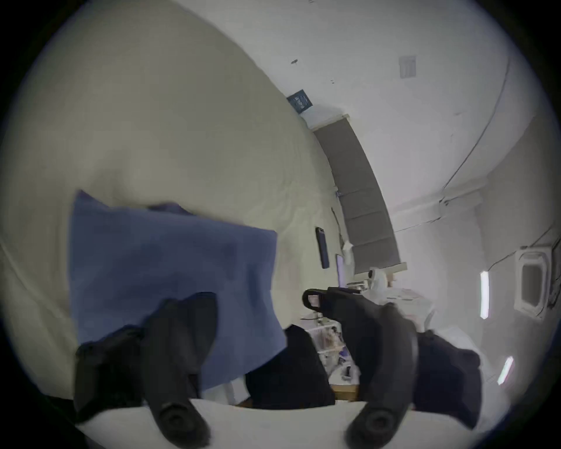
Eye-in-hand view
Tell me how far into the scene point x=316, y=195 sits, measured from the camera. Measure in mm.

Roughly 667 millimeters.

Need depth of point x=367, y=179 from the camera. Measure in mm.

Roughly 925 millimeters.

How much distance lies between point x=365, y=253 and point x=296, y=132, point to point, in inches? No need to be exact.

Roughly 30 inches.

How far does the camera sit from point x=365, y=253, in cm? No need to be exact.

Roughly 86 centimeters.

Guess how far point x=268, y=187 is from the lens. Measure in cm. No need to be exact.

Roughly 37 centimeters.

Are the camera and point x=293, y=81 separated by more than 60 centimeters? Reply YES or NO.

YES.

